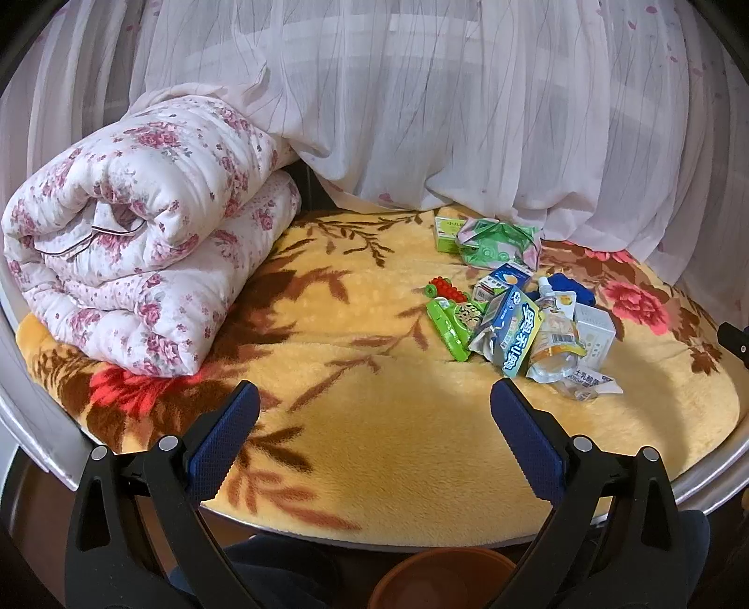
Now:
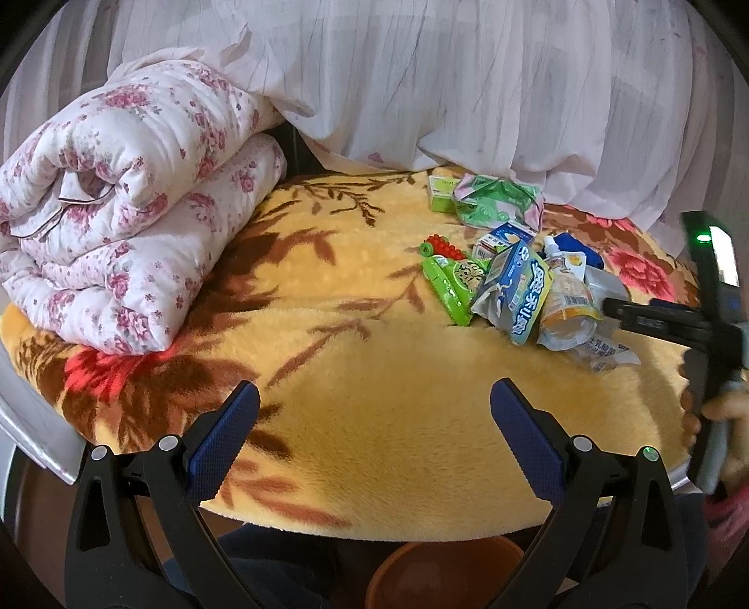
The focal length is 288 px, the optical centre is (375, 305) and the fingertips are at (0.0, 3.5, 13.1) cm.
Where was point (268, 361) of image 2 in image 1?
[290, 389]
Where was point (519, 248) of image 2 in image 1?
[512, 292]
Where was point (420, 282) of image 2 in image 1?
[424, 322]
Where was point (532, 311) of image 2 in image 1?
[522, 349]
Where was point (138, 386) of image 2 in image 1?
[169, 406]
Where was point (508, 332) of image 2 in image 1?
[501, 367]
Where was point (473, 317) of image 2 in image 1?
[471, 354]
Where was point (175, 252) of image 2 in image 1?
[203, 286]
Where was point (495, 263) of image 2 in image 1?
[492, 306]
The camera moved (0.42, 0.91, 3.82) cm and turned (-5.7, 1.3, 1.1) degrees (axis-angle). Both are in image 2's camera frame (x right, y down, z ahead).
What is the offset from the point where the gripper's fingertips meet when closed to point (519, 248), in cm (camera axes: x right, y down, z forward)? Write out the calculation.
Match in image 1: (512, 292)
Lens distortion: too large to triangulate
Depth ≈ 23.7 cm
Right of the camera ≈ 13.1 cm
Down from the camera ≈ -5.2 cm
From the fingertips = (right, down, depth) - fingertips = (13.1, -5.2, 23.7) - (0.0, 3.5, 13.1) = (13.1, -8.7, 10.6) cm
Between the fingers? no
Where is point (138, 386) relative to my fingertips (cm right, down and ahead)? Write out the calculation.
Match in image 1: (169, 406)
Lens distortion: too large to triangulate
Depth ≈ 18.2 cm
Right of the camera ≈ -21.0 cm
Down from the camera ≈ 7.2 cm
From the fingertips = (right, down, depth) - fingertips = (-21.0, 7.2, 18.2) - (0.0, 3.5, 13.1) = (-21.0, 3.7, 5.1) cm
Between the fingers? no
